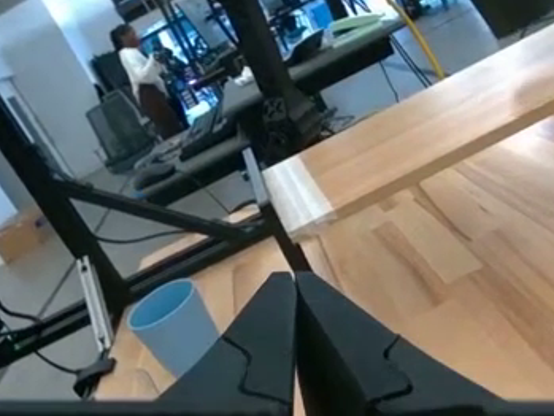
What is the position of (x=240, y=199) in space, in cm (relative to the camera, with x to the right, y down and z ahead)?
(-7.9, -1.9, 109.2)

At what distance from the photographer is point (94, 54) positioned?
4.800 meters

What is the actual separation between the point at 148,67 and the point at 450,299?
3919 mm

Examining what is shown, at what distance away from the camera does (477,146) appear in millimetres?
425

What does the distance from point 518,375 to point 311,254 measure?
35.7 cm

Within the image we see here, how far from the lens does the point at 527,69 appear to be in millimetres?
508

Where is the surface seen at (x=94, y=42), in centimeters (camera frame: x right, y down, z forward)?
(-174.7, -158.5, 478.2)

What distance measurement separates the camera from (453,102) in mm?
521

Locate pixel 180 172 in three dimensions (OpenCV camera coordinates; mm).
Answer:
(-236, -87, 1234)

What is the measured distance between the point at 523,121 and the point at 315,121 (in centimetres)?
39.6

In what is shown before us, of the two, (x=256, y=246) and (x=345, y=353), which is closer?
(x=345, y=353)

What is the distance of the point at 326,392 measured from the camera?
3.10 inches

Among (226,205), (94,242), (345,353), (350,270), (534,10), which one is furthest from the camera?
(226,205)

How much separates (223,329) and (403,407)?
59.5 cm

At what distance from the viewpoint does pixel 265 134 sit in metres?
0.771

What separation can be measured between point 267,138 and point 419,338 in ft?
1.334

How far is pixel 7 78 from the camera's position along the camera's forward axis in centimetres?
455.1

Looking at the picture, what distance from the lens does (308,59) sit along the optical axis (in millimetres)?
1288

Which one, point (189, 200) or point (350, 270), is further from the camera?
point (189, 200)

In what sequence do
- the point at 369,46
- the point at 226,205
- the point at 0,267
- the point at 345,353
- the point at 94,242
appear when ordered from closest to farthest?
the point at 345,353, the point at 94,242, the point at 226,205, the point at 369,46, the point at 0,267

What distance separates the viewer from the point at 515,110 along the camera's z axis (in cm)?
43.6

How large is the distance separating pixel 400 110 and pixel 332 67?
2.211 ft

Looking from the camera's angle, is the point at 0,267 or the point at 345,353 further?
the point at 0,267
